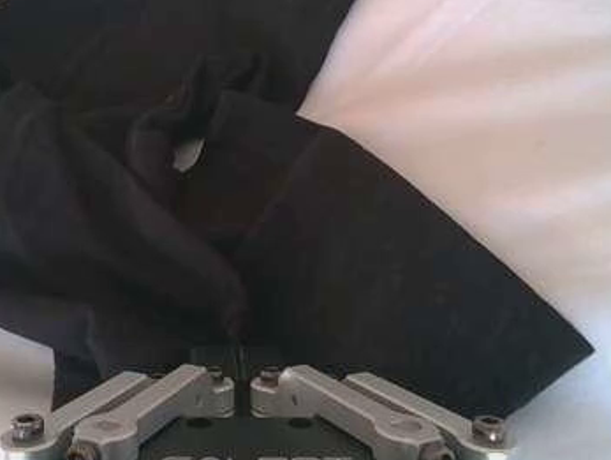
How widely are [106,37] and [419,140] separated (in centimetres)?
22.0

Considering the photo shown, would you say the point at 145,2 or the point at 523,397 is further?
the point at 145,2

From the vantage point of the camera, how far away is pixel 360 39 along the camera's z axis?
0.270m

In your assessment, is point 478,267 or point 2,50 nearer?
point 478,267

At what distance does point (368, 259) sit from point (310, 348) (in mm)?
29

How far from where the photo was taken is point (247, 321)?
0.211 m

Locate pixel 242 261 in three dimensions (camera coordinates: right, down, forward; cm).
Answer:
(-2.1, 1.0, 22.2)

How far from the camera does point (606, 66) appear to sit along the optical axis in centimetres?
20.2

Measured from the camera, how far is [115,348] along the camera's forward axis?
0.691 ft

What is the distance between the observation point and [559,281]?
0.172 meters

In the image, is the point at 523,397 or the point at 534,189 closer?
the point at 523,397

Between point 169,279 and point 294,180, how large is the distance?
2.03 inches

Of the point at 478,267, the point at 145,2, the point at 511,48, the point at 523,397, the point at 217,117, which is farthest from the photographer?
the point at 145,2

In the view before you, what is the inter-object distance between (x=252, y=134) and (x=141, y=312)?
0.080 metres

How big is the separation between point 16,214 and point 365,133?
0.131 meters

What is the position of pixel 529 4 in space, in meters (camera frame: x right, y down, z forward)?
(0.071, -0.073, 0.232)

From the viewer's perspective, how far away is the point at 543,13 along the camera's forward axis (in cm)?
22.6

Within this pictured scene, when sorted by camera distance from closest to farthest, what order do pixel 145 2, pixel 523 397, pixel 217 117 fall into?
pixel 523 397, pixel 217 117, pixel 145 2

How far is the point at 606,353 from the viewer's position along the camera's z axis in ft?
0.521

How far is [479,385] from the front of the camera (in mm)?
166

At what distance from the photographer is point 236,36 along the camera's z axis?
307mm

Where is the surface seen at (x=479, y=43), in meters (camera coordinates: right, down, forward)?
(0.056, -0.061, 0.233)

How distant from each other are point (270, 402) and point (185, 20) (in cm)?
23.4
